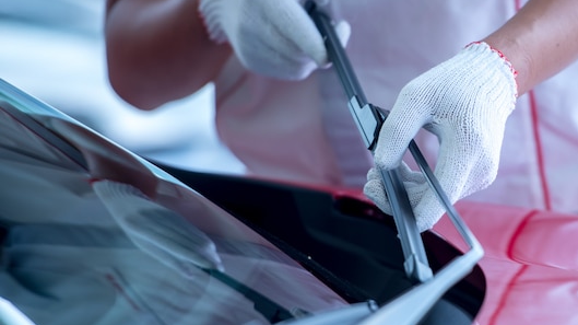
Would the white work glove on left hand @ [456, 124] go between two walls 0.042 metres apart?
no

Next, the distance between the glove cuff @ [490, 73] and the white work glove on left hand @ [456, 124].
0.062 metres

